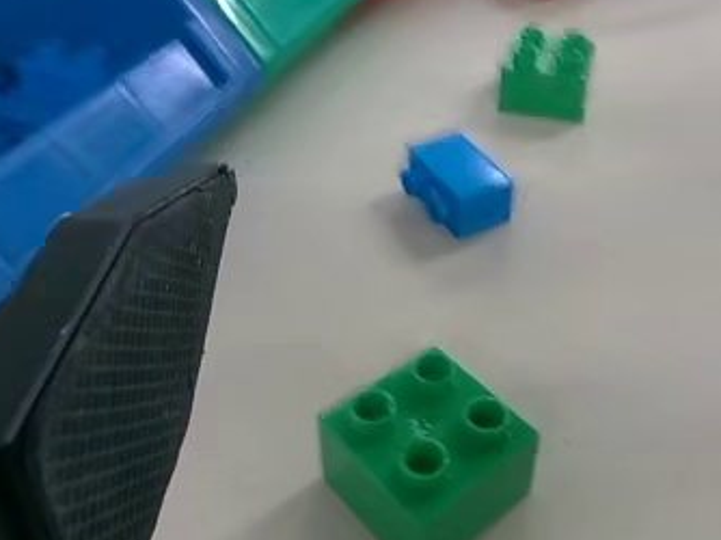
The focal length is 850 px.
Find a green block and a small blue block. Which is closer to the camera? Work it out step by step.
Green block: at (428, 456), depth ≈ 16.1 cm
Small blue block: at (452, 176), depth ≈ 25.1 cm
Compare the depths: 16.1 < 25.1
Closer: green block
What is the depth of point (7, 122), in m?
0.265
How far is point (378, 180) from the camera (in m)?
0.279
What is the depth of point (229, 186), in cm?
10.1
